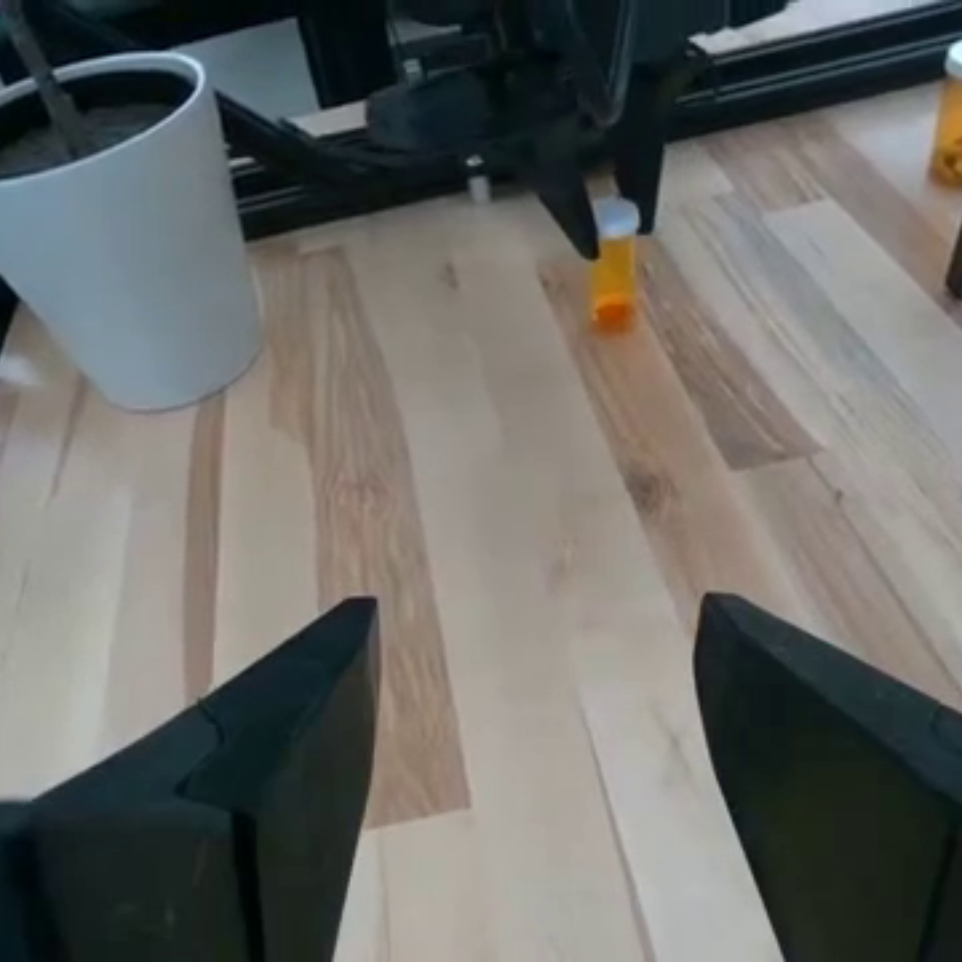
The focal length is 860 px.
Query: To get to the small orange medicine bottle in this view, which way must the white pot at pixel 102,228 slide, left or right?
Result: right
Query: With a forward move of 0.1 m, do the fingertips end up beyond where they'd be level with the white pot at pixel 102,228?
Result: no
